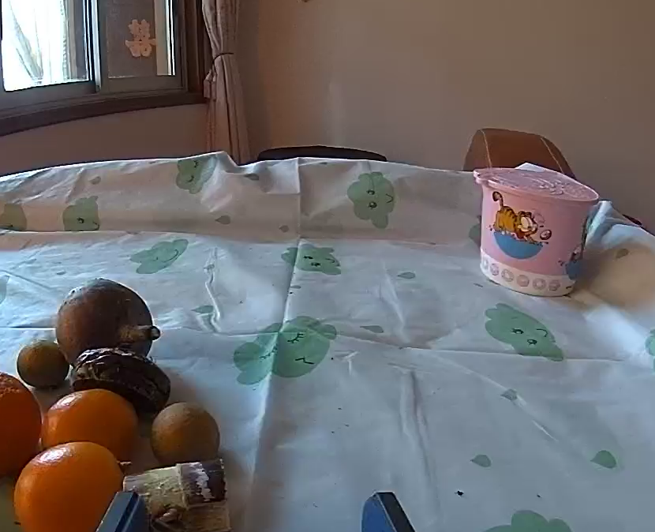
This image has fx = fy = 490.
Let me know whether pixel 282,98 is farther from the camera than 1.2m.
yes

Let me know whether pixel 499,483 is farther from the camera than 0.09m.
yes

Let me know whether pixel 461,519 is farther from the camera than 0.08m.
yes

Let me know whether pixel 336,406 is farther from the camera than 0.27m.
no

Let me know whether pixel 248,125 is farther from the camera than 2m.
yes

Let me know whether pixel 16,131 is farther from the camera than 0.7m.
yes

